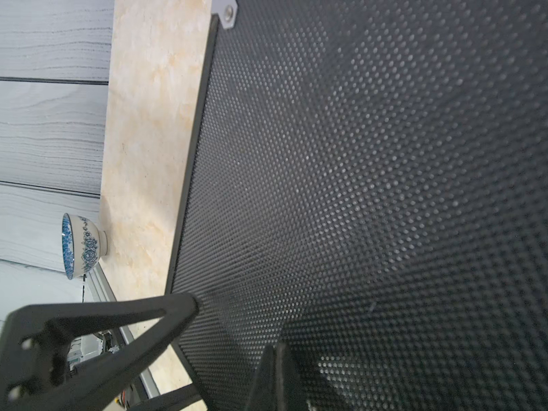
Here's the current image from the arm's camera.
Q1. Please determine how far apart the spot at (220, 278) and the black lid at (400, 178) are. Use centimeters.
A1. Around 9.8 cm, point to point.

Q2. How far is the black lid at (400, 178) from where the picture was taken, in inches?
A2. Close to 2.4 in.

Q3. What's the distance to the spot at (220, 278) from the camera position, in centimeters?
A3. The spot at (220, 278) sits about 12.3 cm away.

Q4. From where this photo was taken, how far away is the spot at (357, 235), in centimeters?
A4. Estimated at 7.0 cm.

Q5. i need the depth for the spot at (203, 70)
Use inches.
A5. Looks like 5.3 in.

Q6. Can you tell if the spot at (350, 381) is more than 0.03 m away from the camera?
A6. Yes

